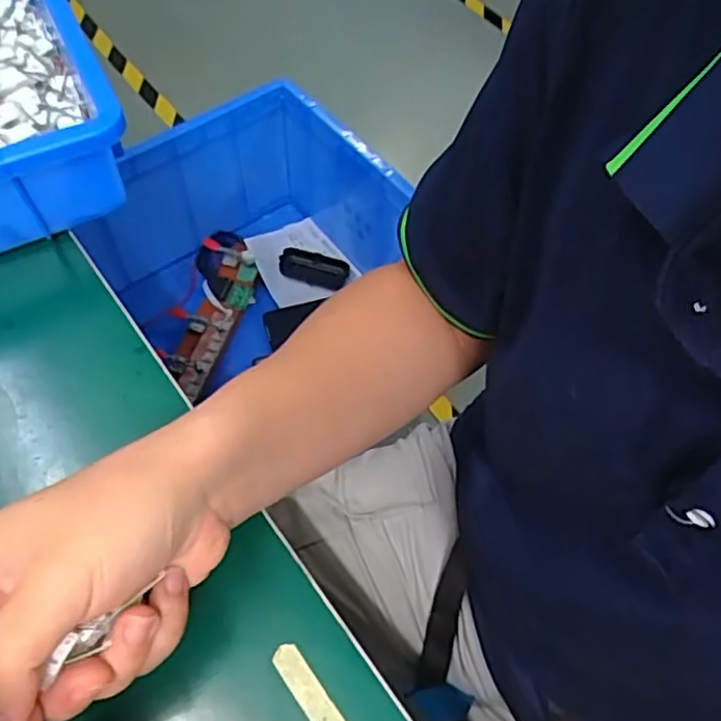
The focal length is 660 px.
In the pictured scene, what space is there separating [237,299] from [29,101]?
0.585 m

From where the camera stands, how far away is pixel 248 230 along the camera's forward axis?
1148 millimetres

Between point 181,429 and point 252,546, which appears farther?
point 252,546

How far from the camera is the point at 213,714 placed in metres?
0.297

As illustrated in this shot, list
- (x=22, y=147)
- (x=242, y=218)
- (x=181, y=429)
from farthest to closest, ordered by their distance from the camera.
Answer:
(x=242, y=218), (x=22, y=147), (x=181, y=429)

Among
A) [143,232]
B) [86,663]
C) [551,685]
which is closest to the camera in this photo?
[86,663]

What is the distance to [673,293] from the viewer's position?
199 mm

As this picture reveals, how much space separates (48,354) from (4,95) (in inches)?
7.55

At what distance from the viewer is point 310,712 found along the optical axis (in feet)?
0.981

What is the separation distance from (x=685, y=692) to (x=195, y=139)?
0.896m

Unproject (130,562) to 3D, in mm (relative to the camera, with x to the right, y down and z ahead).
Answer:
(-84, 74, 242)

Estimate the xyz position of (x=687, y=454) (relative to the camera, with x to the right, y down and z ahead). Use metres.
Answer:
(0.119, 0.034, 0.241)

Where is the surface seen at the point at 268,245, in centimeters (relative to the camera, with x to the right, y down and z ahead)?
(-14.8, -18.5, 106.6)

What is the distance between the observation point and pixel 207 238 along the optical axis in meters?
1.081

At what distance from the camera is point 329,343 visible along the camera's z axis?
14.03 inches

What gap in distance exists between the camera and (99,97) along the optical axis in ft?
1.264

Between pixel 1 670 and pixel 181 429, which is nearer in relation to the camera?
pixel 1 670

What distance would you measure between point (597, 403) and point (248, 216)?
3.088 ft

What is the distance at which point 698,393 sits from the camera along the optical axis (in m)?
0.232

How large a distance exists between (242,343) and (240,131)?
32.1 centimetres

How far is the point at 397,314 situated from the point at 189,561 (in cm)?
18.4

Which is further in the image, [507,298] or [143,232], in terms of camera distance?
[143,232]

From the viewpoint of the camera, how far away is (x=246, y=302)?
1.029m
